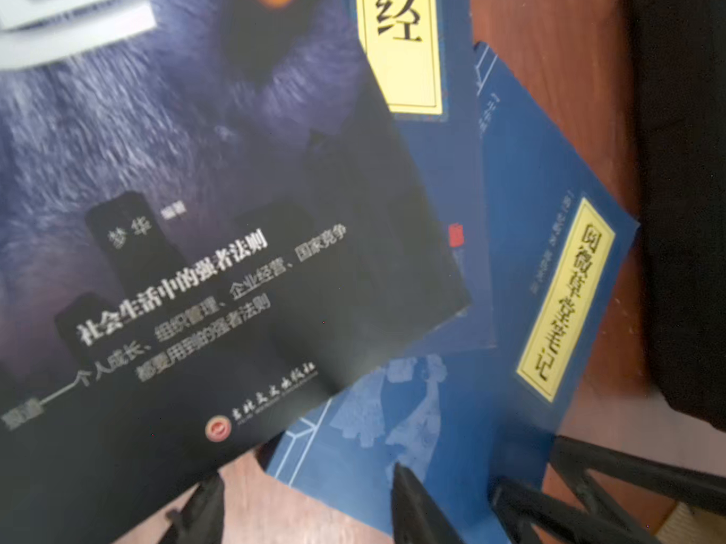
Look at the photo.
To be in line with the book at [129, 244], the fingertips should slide 49 mm to the left.
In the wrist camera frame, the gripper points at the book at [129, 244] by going up.
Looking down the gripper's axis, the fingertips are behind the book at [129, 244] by 26 mm.
